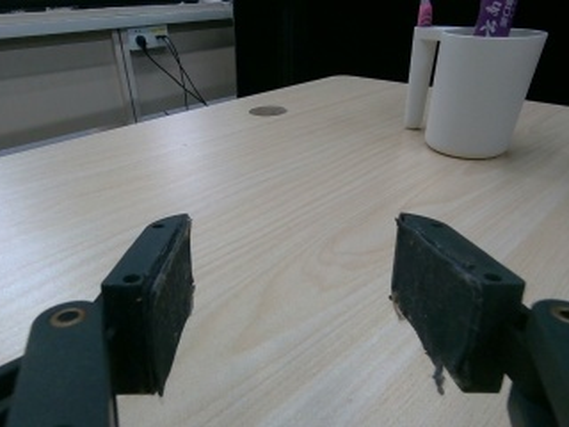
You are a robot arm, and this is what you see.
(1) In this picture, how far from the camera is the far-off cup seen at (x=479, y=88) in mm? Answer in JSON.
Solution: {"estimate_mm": 306}
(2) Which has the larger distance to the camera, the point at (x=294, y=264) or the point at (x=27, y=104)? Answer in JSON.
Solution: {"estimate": "point at (x=27, y=104)"}
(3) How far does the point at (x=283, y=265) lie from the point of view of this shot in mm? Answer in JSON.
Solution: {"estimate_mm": 212}
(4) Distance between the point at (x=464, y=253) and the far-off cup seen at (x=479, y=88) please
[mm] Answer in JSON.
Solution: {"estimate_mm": 274}
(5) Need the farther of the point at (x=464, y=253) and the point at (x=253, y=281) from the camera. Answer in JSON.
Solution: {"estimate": "point at (x=253, y=281)"}
